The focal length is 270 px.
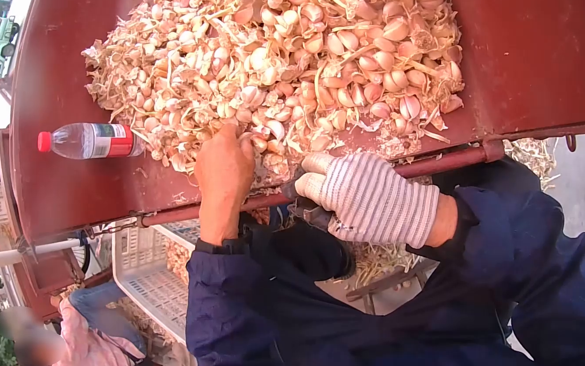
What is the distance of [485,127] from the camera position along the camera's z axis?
25.3 centimetres

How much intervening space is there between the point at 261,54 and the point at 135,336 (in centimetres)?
133.7

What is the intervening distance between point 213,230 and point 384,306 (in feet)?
2.134

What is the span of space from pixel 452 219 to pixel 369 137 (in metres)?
0.146

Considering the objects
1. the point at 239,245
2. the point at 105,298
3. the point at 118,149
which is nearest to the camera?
the point at 239,245

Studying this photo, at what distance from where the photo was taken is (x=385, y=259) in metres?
0.708

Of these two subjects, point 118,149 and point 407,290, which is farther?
point 407,290

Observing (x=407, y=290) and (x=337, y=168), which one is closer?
(x=337, y=168)

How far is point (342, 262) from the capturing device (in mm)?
680

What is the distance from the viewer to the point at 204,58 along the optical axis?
0.363m

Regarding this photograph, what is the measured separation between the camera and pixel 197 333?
258mm

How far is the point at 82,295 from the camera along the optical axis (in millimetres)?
818

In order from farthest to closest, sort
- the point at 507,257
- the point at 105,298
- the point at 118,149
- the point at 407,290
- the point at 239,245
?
1. the point at 105,298
2. the point at 407,290
3. the point at 118,149
4. the point at 239,245
5. the point at 507,257

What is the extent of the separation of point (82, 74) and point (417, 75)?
1.985ft

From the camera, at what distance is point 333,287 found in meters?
0.784

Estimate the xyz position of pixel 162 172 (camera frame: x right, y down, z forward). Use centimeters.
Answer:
(-24.6, -1.7, 47.0)

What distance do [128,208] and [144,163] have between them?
0.332 feet

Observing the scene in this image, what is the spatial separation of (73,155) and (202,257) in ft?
1.105

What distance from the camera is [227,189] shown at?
0.295 metres

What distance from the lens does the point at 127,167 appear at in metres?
0.484

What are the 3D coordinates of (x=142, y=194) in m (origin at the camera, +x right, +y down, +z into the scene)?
(-0.311, 0.027, 0.500)

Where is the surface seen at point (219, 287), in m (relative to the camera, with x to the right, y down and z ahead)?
(-0.076, 0.110, 0.261)
